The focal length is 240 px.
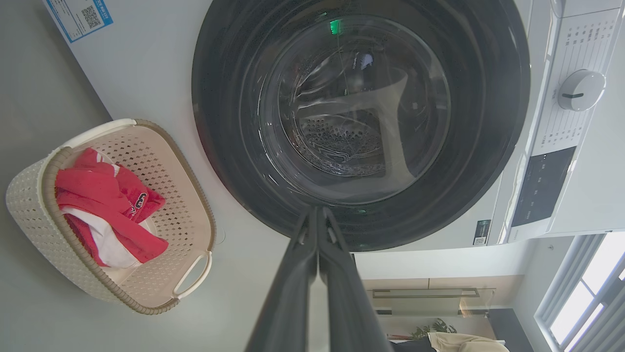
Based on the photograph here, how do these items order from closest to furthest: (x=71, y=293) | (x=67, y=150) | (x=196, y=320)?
(x=67, y=150) < (x=71, y=293) < (x=196, y=320)

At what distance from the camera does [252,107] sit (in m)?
0.358

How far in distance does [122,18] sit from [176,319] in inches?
23.05

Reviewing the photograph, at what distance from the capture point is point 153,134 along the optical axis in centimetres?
37.6

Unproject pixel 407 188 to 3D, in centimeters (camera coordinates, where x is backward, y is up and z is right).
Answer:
(-40.0, -2.5, 15.7)

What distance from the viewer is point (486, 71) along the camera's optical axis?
288 mm

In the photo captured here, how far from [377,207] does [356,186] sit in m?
0.052

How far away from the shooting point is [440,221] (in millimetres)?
382

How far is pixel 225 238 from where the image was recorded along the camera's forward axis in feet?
1.747

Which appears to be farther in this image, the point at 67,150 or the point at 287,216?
the point at 287,216

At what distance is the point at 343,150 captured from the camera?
0.426m

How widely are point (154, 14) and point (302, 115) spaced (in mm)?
243

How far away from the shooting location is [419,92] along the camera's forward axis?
1.146 ft

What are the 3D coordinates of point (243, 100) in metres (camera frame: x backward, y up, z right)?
(-0.341, 0.103, -0.099)

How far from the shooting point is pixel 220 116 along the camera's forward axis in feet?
1.123

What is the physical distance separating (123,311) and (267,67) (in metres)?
0.489

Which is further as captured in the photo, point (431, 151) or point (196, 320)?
point (196, 320)

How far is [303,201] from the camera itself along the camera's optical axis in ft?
1.387

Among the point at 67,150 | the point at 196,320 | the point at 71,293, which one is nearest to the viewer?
the point at 67,150

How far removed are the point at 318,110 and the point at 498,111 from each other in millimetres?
248

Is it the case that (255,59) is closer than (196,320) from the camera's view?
Yes

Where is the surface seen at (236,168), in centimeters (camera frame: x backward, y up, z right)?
(-38.3, 0.8, -12.2)

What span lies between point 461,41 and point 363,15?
4.88 inches
